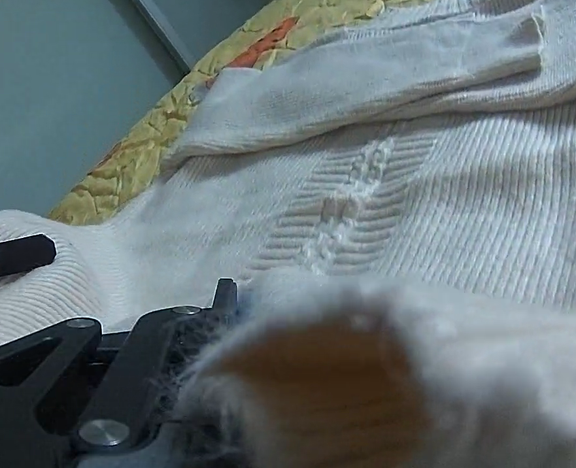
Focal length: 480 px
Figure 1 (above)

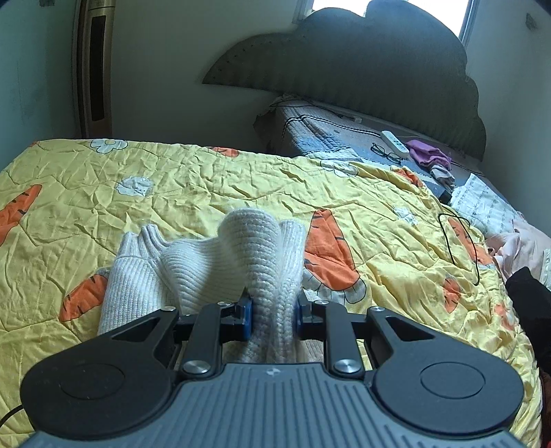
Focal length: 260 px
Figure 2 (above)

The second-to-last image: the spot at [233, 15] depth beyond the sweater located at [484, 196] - 1073 mm
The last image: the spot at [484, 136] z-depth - 1469 mm
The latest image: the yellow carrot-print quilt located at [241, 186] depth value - 493 mm
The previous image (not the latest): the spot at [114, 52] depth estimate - 1062 mm
